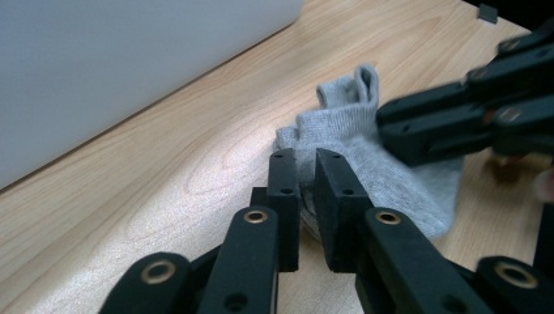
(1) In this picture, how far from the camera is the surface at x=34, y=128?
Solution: 10.6 centimetres.
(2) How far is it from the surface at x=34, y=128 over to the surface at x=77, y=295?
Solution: 6.3 centimetres.
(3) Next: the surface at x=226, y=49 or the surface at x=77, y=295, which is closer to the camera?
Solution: The surface at x=77, y=295.
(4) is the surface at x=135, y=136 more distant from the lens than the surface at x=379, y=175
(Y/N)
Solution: Y.
